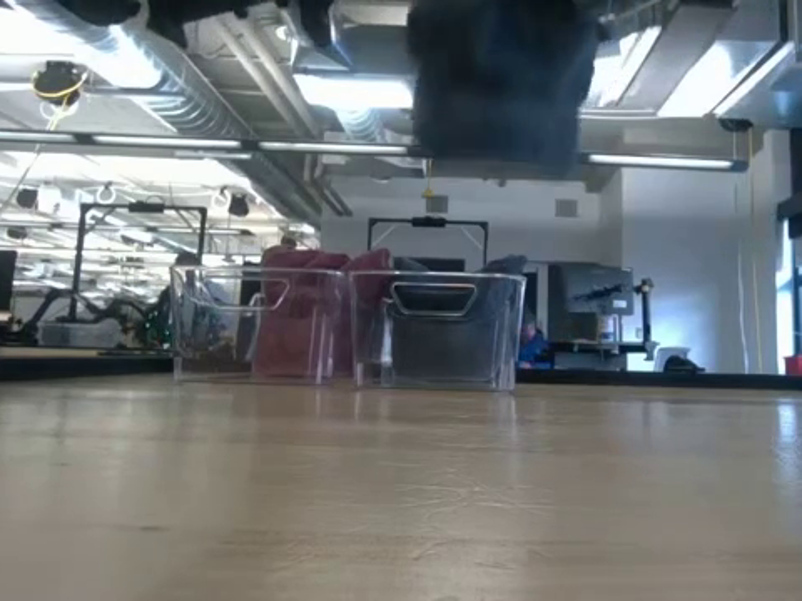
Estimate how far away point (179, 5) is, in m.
0.496
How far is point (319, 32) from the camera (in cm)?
55.4
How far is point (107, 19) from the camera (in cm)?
48.6
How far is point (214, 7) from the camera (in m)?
0.505
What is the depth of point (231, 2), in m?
0.502
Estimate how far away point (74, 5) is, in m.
0.473
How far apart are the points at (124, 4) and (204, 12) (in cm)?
6.4
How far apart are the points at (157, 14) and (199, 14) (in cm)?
3.5
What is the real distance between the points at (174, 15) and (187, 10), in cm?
1.4
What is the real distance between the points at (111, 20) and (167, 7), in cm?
5.1
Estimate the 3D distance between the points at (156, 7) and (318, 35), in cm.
14.4
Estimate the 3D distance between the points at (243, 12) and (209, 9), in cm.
2.9
